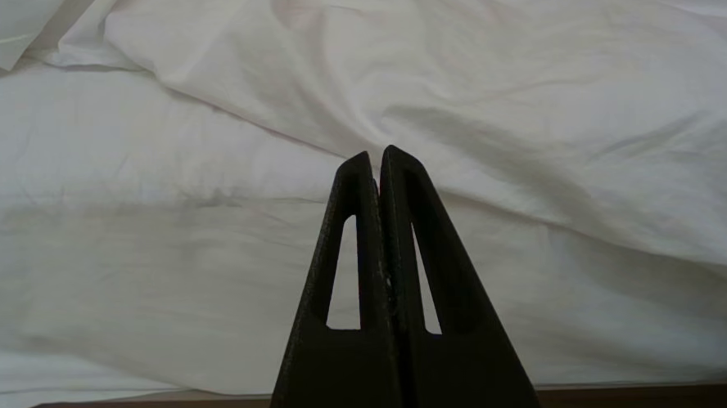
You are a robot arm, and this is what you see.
Q1. Using depth, how far is the spot at pixel [196, 2] from the duvet located at [542, 53] in inches? Reply in plain English.
A1. Looks like 10.8 inches.

Q2. What's the z-distance of the spot at pixel [566, 181] from the camera in inches? Reply in plain English.
A2. It's roughly 14.7 inches from the lens.

Q3. In the actual world, the spot at pixel [219, 128] is how far from the spot at pixel [701, 24] in inches? Reply in plain English.
A3. About 14.6 inches.

